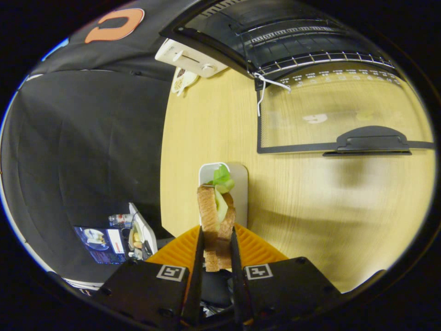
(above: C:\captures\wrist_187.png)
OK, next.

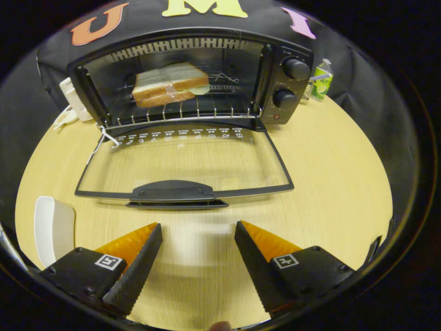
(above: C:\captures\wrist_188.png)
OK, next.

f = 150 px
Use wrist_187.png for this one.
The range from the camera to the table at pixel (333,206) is 6.0in.
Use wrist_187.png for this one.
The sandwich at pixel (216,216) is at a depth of 5.1in.
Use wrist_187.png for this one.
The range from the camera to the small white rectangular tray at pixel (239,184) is 9.3in.
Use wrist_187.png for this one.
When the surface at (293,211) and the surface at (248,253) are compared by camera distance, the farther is the surface at (293,211).
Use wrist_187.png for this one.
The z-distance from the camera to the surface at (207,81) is 13.7in.
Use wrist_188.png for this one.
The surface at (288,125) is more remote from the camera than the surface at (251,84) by 4.0in.
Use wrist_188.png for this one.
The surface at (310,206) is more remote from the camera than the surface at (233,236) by 1.3in.
